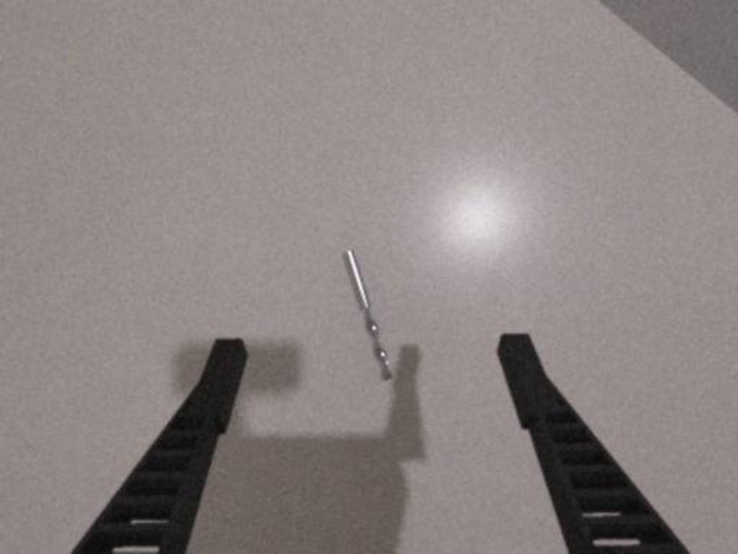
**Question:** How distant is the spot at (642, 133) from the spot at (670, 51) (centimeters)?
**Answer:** 103

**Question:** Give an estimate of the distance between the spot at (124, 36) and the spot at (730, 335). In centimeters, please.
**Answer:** 44

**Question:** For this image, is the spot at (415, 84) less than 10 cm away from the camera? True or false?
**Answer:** false

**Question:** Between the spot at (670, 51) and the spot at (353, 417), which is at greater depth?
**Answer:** spot at (670, 51)

